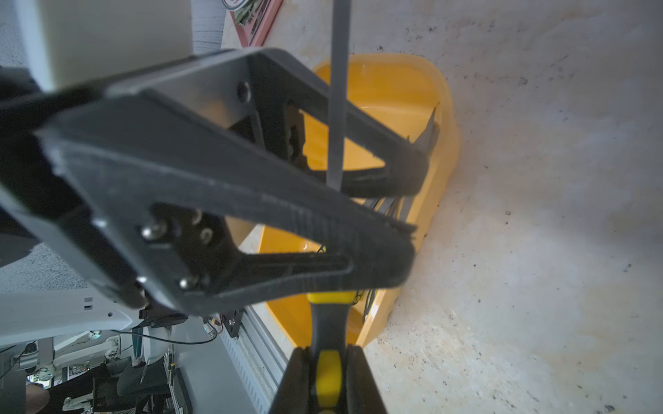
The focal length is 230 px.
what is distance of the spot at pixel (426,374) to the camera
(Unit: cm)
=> About 20.1 cm from the camera.
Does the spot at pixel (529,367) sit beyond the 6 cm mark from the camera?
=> Yes
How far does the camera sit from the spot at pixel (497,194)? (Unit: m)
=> The spot at pixel (497,194) sits about 0.166 m away.
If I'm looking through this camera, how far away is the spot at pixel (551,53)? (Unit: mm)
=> About 148 mm from the camera.
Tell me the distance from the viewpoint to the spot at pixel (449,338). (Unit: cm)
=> The camera is 18.8 cm from the spot at pixel (449,338).
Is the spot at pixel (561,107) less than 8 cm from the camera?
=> No
